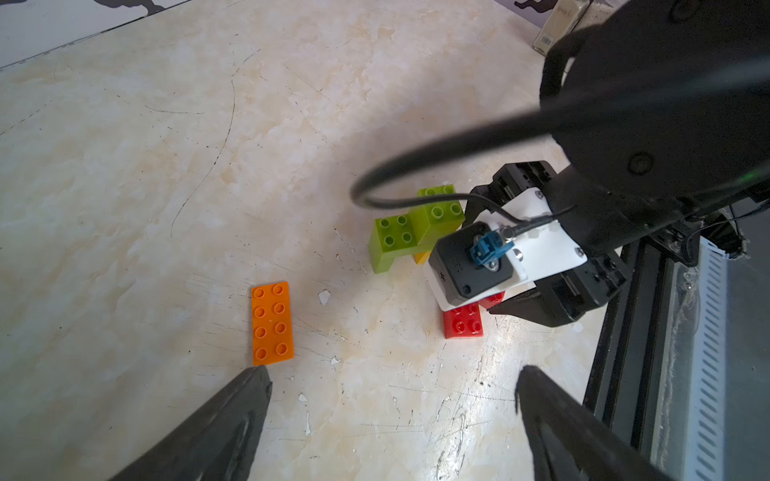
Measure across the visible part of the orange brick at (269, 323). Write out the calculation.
Real size ≈ 3.2 cm
Edge pixels: (252, 325), (290, 322)
Size in the image = √((290 − 252)² + (325 − 322)²) = 38 px
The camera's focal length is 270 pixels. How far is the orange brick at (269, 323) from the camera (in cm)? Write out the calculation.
Distance from the camera = focal length × real size ÷ size in the image = 270 × 3.2 ÷ 38 = 22.7 cm
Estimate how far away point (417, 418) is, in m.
0.234
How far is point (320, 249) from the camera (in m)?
0.282
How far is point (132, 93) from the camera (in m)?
0.322
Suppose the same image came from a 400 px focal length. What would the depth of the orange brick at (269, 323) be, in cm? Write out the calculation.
Distance from the camera = focal length × real size ÷ size in the image = 400 × 3.2 ÷ 38 = 33.7 cm
